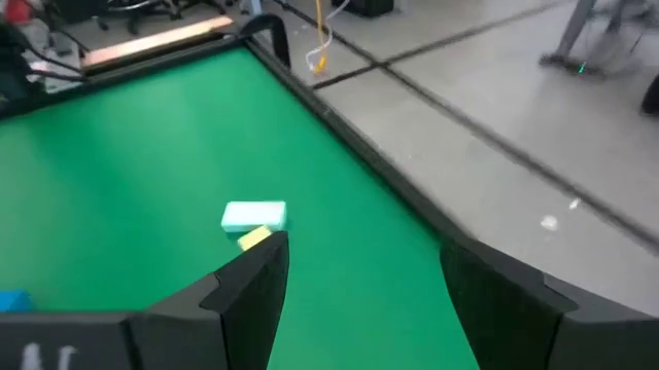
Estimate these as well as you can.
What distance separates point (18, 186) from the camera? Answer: 41 cm.
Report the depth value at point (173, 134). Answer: Its depth is about 46 cm.
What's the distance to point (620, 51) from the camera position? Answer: It's about 210 cm away.
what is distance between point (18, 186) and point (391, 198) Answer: About 45 cm, straight-line.
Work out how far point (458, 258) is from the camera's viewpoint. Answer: I'd say 9 cm.
